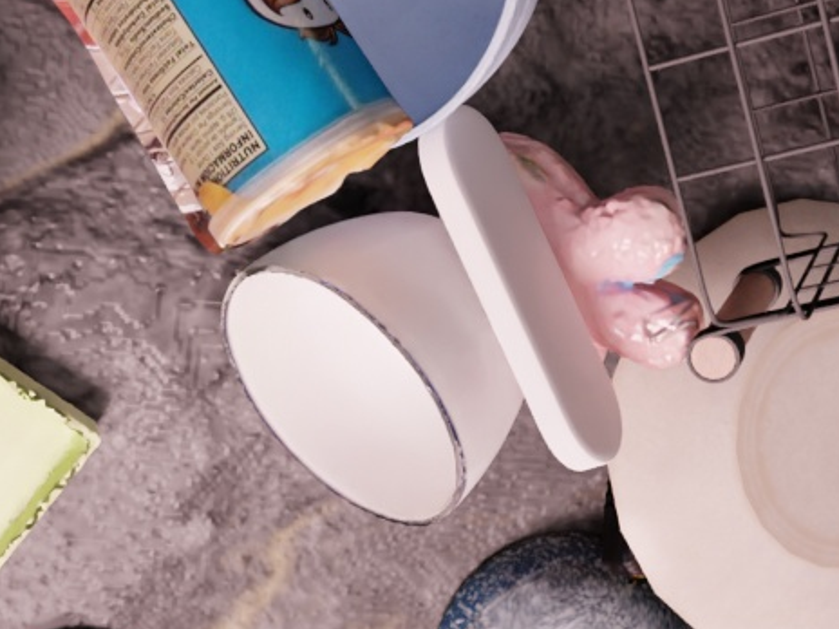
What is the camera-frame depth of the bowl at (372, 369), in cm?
61.0
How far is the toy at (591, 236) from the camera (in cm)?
62.1
